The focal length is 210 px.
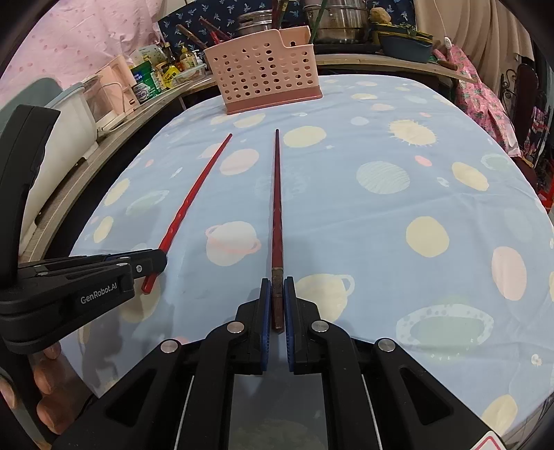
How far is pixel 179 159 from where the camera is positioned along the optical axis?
0.28 metres

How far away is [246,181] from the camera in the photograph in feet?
0.68

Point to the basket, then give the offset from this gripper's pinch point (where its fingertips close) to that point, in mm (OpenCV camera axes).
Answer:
(262, 74), offset (-28, -310, 168)

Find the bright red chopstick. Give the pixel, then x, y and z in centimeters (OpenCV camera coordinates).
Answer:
(188, 202), at (-9.2, -3.1, 20.6)

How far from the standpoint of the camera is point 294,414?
0.08 meters

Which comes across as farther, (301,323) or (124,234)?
(124,234)

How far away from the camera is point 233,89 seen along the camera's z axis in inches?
12.61

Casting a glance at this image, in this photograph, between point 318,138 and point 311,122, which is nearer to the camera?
point 318,138

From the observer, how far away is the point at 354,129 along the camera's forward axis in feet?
0.74

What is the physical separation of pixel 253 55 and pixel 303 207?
296mm

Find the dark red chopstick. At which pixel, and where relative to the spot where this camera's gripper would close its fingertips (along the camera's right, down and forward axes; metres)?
[277,193], offset (-0.002, -0.070, 0.051)

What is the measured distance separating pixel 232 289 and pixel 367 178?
0.469 feet

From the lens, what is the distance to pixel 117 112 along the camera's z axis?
508mm

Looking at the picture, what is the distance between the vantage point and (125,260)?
0.11 metres

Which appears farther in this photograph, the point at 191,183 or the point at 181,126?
the point at 181,126

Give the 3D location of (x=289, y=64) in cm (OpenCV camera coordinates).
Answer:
(1.9, -28.1, 27.8)

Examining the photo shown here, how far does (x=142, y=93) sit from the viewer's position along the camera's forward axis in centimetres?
62.2

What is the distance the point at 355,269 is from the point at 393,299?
0.03 m

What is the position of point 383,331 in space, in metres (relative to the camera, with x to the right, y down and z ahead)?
(0.058, 0.054, 0.099)

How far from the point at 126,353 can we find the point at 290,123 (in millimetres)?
318
